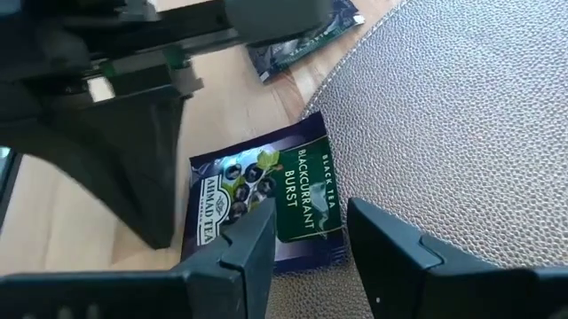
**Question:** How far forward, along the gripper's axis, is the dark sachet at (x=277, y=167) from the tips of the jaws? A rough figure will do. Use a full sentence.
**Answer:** The dark sachet at (x=277, y=167) lies ahead of the gripper tips, along the gripper axis, by 0.03m.

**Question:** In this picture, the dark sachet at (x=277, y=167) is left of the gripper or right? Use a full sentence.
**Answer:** To center on the dark sachet at (x=277, y=167), the arm must translate left.

